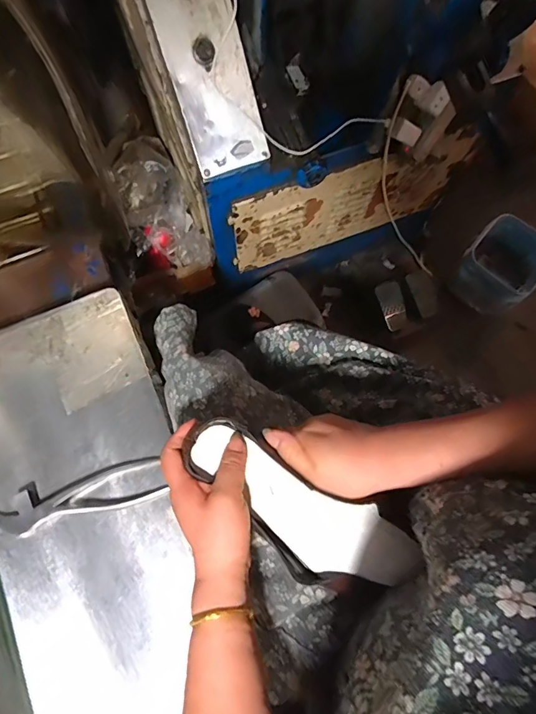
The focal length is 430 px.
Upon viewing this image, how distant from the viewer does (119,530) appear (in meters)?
0.488

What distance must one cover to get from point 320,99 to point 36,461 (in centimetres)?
79.1

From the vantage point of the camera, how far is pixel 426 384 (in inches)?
20.37

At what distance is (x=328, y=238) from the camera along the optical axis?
1.135 meters

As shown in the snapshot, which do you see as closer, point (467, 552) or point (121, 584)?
point (467, 552)

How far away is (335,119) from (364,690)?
877 mm

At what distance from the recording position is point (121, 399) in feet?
1.711

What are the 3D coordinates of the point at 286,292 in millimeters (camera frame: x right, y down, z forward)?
(51, -179, 1197)

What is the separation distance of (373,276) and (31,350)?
3.490 feet

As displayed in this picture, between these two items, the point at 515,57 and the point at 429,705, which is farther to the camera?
the point at 515,57

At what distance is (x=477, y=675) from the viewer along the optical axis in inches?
8.55

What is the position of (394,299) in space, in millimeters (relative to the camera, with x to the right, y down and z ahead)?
(379, -170, 1285)

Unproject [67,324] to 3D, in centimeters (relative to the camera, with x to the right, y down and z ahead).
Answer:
(-25.5, -4.1, 54.6)

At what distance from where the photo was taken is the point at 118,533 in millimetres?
487

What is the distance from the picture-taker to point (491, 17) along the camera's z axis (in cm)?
47.6

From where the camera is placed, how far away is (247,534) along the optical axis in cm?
36.0

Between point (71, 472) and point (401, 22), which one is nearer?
point (71, 472)

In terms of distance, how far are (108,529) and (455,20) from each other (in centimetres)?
71.4

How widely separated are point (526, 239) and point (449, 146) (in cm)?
47.4

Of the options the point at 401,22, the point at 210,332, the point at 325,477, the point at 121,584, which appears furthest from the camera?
the point at 210,332

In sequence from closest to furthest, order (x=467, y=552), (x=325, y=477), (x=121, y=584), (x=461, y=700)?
(x=461, y=700), (x=467, y=552), (x=325, y=477), (x=121, y=584)

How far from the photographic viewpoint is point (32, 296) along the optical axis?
2.142 feet

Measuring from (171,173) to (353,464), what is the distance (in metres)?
0.776
